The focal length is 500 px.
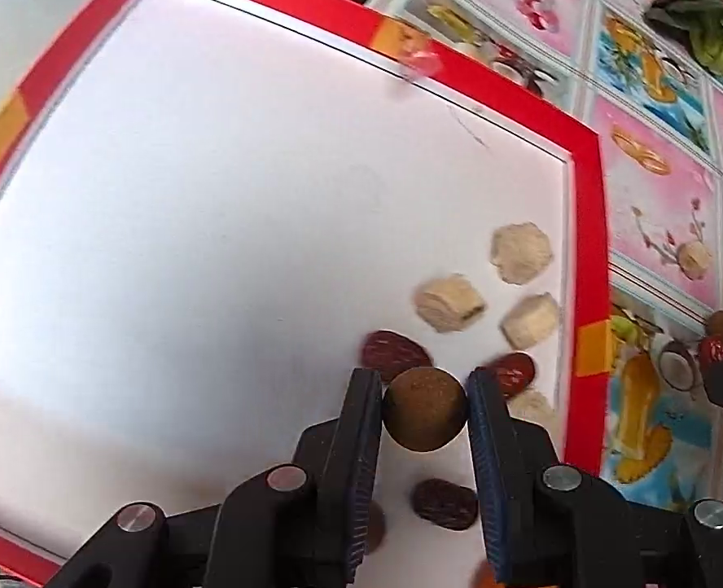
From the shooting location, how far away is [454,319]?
20.4 cm

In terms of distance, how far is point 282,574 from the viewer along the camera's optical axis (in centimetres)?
6.7

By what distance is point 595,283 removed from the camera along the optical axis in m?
0.22

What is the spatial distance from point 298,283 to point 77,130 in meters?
0.11

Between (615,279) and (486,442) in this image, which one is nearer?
(486,442)

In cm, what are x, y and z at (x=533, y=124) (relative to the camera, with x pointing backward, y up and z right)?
(-24.8, 9.2, 9.2)

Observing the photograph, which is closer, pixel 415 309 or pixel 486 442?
pixel 486 442

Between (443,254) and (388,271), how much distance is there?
0.093ft

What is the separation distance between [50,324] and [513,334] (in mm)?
182

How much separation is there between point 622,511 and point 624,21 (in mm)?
457

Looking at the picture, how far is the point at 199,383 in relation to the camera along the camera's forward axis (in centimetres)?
16.5

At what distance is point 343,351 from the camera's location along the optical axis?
7.31 inches

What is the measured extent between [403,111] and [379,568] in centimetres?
20.4

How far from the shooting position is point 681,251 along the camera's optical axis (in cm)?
27.3

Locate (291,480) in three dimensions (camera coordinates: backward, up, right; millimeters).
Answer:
(-82, -32, -12)

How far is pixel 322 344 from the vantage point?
0.605 ft

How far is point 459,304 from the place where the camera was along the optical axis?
0.675 feet

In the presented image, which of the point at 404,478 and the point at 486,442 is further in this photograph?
the point at 404,478

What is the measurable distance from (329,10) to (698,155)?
30.2 centimetres

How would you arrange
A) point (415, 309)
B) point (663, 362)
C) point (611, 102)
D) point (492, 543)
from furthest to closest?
point (611, 102)
point (663, 362)
point (415, 309)
point (492, 543)

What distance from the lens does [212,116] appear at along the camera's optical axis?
7.80 inches

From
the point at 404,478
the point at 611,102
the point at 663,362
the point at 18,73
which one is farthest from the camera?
the point at 18,73

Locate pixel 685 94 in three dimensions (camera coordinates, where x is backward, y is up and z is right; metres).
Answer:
(-0.351, 0.174, 0.285)
